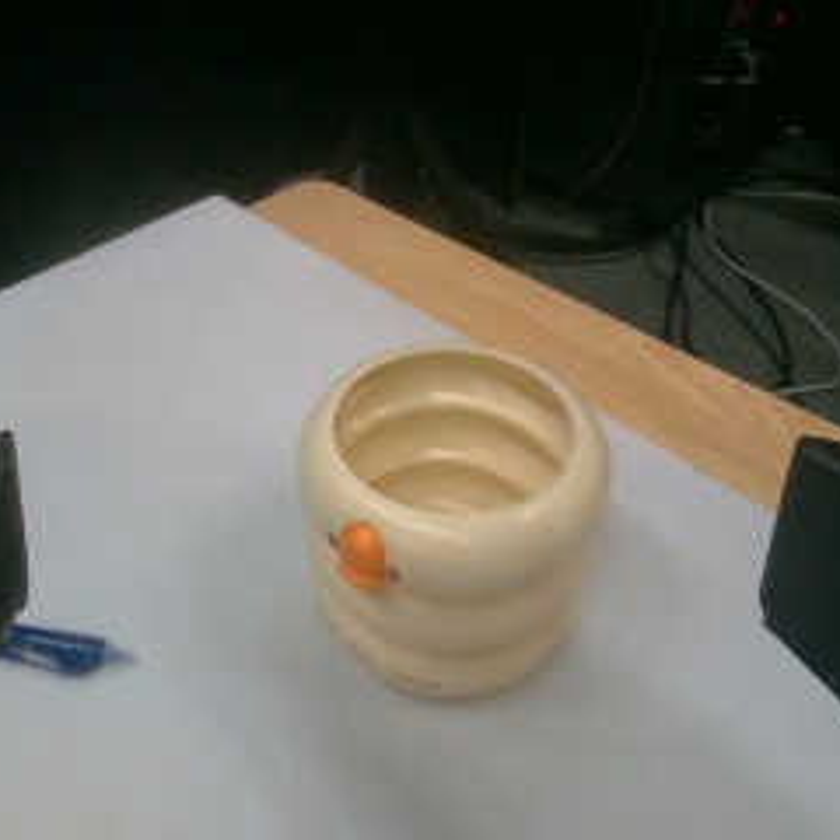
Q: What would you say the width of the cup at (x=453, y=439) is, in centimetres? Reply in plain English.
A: The real-world width of the cup at (x=453, y=439) is close to 9.0 cm.
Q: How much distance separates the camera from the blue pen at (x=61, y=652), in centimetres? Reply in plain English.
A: Looking through the camera, the blue pen at (x=61, y=652) is about 30.2 cm away.
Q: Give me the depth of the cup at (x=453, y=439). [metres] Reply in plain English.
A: From where the picture was taken, the cup at (x=453, y=439) is about 0.292 m away.
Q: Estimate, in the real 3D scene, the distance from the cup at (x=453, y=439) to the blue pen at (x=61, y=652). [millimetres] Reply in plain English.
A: The vector from the cup at (x=453, y=439) to the blue pen at (x=61, y=652) has a length of 176 mm.
